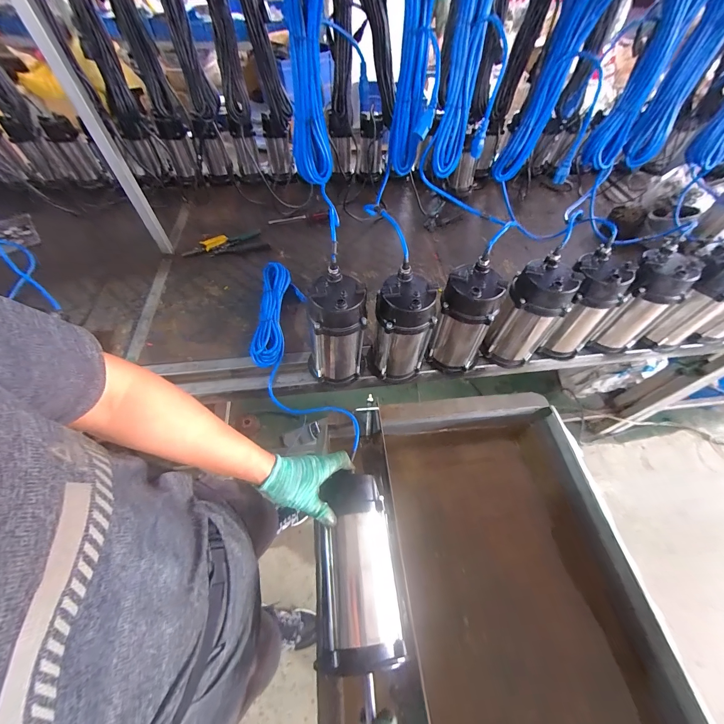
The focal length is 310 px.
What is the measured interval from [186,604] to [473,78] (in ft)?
2.98

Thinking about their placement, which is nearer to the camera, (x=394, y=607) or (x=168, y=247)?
(x=394, y=607)

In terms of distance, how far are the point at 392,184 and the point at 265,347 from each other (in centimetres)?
97.6

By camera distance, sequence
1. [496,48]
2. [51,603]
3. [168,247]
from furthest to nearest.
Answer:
[168,247] > [496,48] > [51,603]

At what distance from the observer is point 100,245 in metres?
1.07

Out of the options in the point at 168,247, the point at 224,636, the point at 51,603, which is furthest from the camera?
the point at 168,247

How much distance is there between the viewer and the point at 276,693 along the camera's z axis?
0.98 meters

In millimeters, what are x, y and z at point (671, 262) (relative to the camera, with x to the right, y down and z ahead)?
(671, -216, 668)

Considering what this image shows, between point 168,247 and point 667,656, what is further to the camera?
point 168,247

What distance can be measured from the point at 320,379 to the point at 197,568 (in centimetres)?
46.4

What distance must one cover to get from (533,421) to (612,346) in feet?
0.97

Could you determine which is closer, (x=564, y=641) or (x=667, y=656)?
(x=667, y=656)

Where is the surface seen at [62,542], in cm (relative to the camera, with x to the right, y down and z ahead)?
(-18.6, 11.2, 19.1)

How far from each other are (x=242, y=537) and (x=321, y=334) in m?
0.37

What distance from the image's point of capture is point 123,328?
2.726ft

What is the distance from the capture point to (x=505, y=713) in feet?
1.94

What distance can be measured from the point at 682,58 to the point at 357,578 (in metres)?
1.12

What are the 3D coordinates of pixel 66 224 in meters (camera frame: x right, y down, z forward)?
(-1.042, -0.485, 1.084)

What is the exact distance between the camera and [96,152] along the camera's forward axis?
109.4 cm

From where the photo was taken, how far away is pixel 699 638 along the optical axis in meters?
1.06

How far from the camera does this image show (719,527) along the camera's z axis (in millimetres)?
1305

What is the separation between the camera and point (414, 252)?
1158 mm

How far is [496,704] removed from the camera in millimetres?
599
